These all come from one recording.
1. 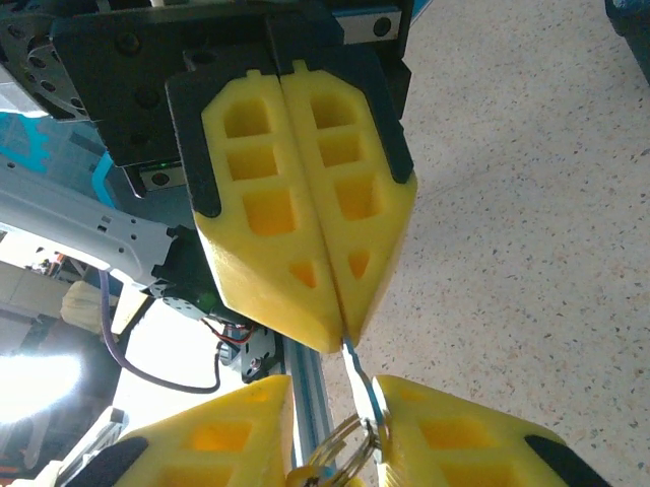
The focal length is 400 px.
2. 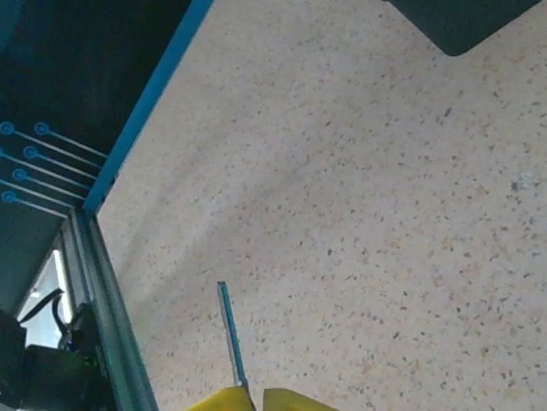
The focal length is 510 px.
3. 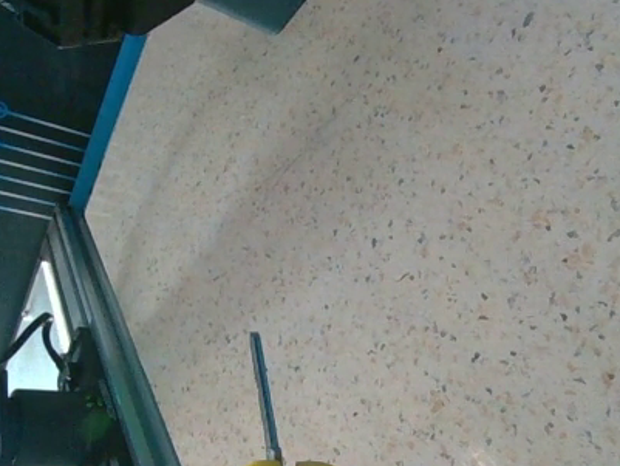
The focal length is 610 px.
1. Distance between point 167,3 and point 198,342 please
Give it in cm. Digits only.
20.1
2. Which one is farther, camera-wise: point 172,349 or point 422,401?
point 172,349
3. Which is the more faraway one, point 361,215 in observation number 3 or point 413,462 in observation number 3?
point 361,215 in observation number 3
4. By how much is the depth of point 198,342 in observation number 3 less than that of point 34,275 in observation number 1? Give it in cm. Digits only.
464.8
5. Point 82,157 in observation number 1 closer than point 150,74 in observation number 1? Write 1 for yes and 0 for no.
0
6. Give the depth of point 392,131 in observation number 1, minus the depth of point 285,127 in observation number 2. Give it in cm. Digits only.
-30.6
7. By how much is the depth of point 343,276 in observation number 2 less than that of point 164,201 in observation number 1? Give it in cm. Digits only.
45.7
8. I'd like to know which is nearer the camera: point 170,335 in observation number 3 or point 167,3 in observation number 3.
point 167,3 in observation number 3
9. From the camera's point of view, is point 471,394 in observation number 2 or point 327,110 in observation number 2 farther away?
point 327,110 in observation number 2
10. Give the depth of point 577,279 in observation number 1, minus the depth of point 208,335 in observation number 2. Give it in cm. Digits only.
-14.6
